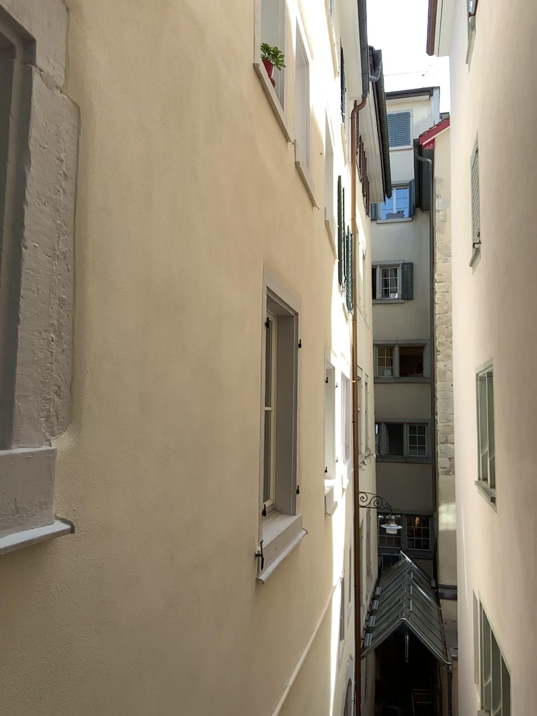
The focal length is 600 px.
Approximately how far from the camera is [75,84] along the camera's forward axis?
154cm

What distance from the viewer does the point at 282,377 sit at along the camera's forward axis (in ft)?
15.4

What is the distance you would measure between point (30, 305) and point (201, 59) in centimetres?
156

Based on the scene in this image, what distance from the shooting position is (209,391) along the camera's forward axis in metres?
2.61

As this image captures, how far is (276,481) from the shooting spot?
459cm

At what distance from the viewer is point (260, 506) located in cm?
389

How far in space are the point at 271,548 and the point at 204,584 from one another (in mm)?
1336

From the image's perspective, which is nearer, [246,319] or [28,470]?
[28,470]

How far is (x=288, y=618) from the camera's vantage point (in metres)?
4.18

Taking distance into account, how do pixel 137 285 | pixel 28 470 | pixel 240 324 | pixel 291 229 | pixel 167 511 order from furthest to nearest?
pixel 291 229
pixel 240 324
pixel 167 511
pixel 137 285
pixel 28 470

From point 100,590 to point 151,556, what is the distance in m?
0.34

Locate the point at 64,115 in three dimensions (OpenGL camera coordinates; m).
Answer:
(-0.51, 0.60, -1.48)

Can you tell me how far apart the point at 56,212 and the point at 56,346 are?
0.33 m

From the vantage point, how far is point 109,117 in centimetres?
170

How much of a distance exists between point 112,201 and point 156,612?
1337 millimetres

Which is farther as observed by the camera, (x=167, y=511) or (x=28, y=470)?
(x=167, y=511)

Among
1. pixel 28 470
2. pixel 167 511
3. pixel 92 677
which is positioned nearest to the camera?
pixel 28 470

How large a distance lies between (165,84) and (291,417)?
314cm

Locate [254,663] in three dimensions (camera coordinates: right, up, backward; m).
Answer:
(-0.08, -1.70, -3.31)

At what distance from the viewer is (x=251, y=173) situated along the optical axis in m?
3.24

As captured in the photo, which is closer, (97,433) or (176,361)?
(97,433)

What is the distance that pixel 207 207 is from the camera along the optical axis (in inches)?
101

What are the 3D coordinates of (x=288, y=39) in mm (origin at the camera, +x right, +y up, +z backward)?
(133, 2286, -4309)
